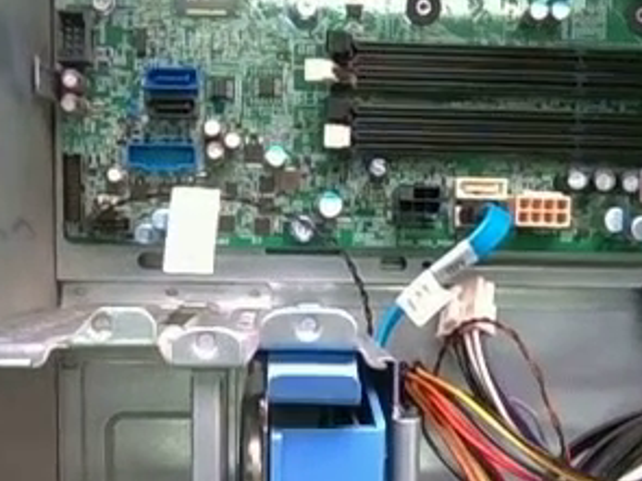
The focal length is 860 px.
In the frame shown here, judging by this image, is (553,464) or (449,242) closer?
(553,464)

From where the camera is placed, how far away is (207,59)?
29.3 centimetres

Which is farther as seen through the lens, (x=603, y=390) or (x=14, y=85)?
(x=603, y=390)

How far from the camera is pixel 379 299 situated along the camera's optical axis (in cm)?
30.5

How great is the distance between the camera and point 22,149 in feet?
0.848

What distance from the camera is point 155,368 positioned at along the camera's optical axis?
305 millimetres

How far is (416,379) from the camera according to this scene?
0.897 feet

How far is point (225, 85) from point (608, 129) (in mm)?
129

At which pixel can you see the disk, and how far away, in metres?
[325,469], 0.154 metres

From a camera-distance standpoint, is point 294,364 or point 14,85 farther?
point 14,85

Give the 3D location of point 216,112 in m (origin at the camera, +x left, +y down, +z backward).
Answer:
(0.035, -0.042, -0.292)

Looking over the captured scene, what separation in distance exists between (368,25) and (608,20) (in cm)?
8.2

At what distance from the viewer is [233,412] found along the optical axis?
0.160 metres

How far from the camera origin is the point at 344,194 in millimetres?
294

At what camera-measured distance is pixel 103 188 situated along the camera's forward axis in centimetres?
28.9

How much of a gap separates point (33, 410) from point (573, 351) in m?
0.188

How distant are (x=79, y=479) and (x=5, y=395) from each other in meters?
0.078

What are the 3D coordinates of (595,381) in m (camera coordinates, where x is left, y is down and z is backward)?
(-0.100, 0.052, -0.311)
